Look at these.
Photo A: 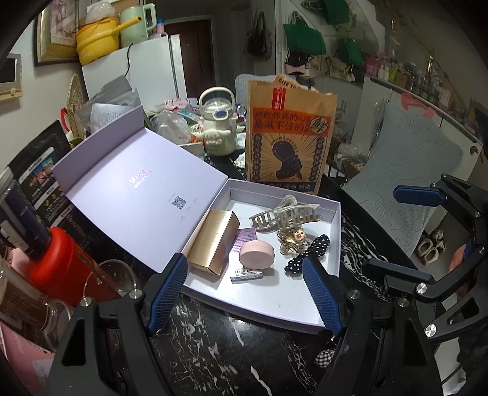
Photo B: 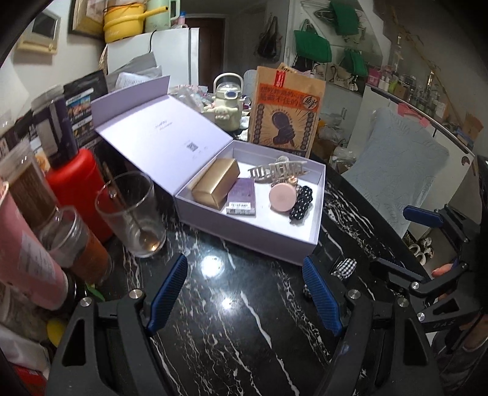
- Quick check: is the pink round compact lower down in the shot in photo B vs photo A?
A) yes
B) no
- B
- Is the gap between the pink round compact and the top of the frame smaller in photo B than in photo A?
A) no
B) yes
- B
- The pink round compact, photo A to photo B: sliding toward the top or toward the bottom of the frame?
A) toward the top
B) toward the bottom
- A
